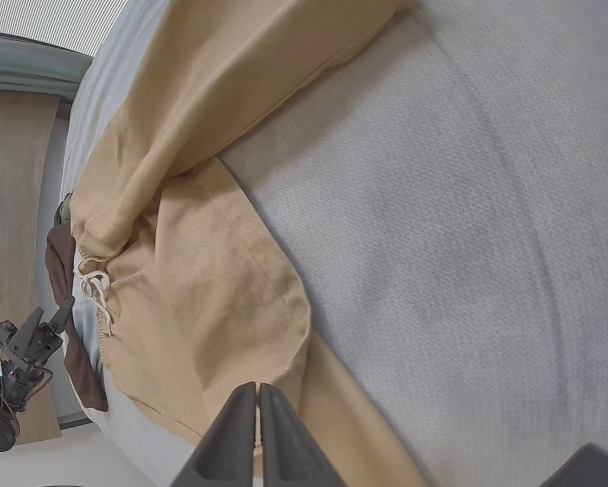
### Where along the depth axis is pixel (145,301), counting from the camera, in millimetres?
Estimated at 205 mm.

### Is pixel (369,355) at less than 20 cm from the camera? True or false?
true

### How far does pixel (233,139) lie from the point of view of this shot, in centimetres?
Around 13.8 cm.

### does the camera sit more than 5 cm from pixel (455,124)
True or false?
true

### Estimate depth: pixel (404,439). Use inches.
It's about 3.4 in away.

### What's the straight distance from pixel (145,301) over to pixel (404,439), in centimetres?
About 24.0 cm, straight-line.

